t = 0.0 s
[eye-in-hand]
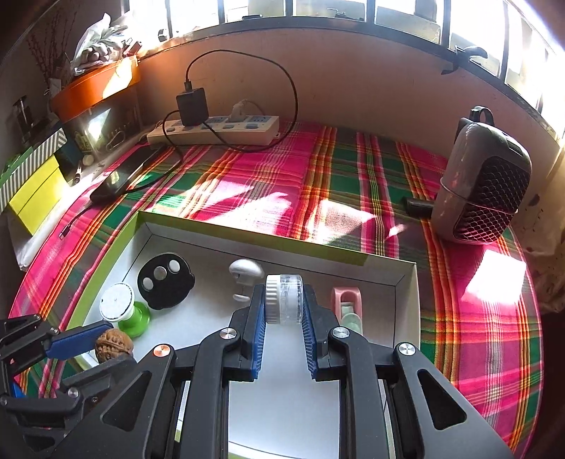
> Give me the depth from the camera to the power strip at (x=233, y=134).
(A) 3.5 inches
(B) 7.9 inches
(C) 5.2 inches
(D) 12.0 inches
(D) 12.0 inches
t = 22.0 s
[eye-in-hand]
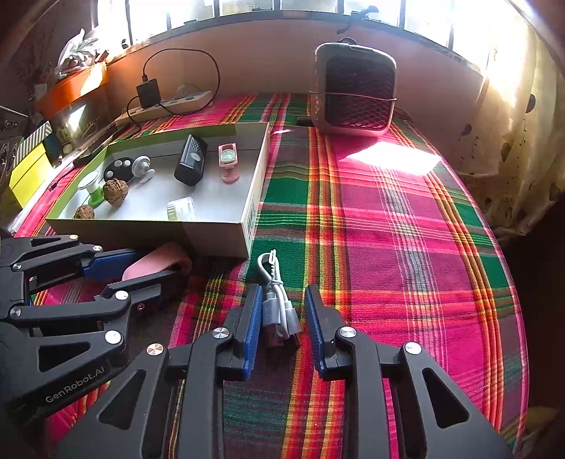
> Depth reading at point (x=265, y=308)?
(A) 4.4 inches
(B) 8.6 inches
(A) 4.4 inches
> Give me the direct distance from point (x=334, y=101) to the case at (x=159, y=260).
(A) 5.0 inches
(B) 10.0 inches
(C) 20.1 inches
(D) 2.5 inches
(B) 10.0 inches
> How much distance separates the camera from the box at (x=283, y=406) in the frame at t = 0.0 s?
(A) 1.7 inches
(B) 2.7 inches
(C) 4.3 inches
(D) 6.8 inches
(C) 4.3 inches
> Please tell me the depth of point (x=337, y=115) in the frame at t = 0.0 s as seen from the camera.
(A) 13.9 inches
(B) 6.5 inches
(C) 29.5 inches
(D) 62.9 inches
(A) 13.9 inches
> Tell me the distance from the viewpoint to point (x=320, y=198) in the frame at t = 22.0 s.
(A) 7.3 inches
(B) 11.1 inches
(A) 7.3 inches
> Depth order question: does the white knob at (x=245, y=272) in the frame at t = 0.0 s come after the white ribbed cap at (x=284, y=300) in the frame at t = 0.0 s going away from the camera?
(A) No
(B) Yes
(B) Yes
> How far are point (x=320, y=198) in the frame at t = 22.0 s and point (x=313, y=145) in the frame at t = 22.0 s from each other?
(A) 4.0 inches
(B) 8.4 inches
(A) 4.0 inches
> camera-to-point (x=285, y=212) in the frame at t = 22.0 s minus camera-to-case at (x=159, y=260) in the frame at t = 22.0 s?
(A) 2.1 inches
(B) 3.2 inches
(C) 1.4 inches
(A) 2.1 inches
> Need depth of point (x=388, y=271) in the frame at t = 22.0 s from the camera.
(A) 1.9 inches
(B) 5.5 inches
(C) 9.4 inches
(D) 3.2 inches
(B) 5.5 inches
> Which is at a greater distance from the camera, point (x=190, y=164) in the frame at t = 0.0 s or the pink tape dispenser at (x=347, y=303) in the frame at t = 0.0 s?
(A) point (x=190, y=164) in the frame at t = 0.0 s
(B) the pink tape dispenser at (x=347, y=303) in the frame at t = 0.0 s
(A) point (x=190, y=164) in the frame at t = 0.0 s
